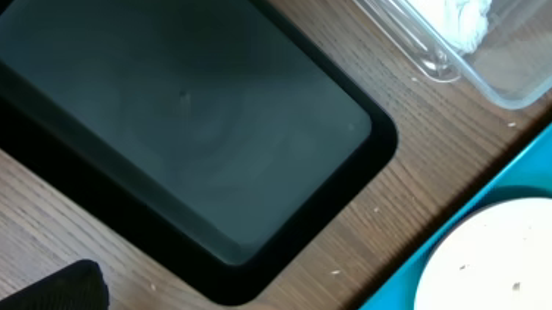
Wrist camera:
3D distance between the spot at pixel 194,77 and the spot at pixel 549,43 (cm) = 27.6
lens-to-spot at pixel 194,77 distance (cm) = 35.1
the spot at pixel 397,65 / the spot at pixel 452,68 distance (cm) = 4.5
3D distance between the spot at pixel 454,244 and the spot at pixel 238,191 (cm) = 18.0
